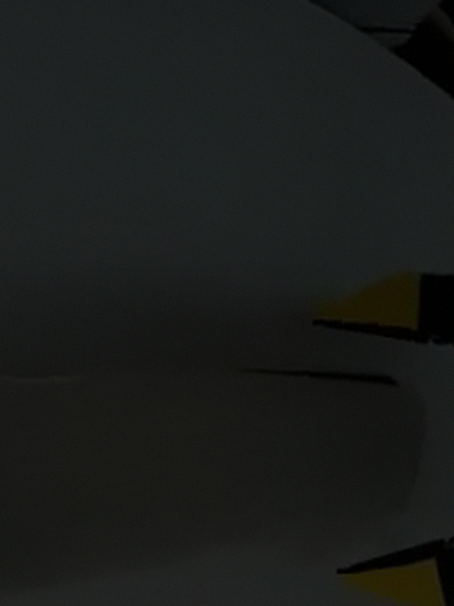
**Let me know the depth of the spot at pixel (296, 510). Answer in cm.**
It's 15.6 centimetres away.

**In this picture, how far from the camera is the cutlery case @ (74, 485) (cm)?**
The depth is 10.7 centimetres.

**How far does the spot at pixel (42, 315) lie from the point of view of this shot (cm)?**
The spot at pixel (42, 315) sits about 14.5 centimetres away.

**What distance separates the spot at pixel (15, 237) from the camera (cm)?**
It's roughly 14.6 centimetres from the lens.

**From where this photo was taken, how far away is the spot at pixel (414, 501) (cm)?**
Roughly 24.7 centimetres.

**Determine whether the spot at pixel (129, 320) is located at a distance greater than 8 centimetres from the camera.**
Yes.

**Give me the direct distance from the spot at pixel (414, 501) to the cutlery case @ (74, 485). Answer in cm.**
Roughly 21.2 centimetres.

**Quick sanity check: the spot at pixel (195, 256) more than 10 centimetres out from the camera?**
Yes.

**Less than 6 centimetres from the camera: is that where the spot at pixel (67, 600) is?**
No.

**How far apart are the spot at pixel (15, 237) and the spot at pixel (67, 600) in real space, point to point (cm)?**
11.9 centimetres

